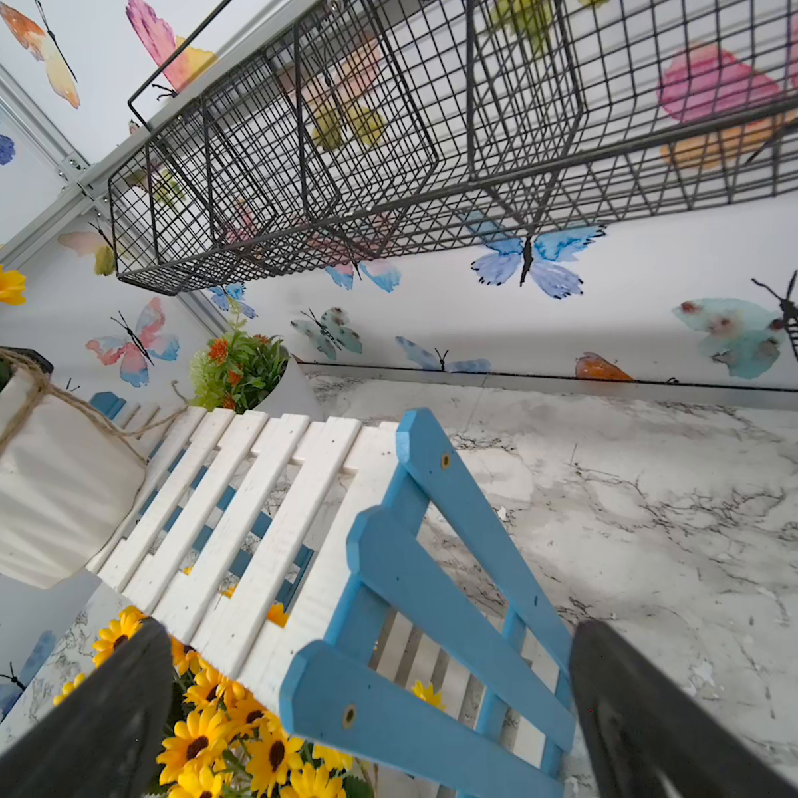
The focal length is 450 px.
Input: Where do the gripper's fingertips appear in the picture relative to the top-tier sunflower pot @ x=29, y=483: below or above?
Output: below
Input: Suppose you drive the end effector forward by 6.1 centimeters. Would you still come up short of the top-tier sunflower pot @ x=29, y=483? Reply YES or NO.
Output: YES
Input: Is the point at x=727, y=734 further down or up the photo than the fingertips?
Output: down
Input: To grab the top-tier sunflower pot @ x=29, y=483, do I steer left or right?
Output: left
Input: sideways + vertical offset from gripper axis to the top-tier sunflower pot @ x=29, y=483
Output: left by 16.7 centimeters, down by 4.8 centimeters
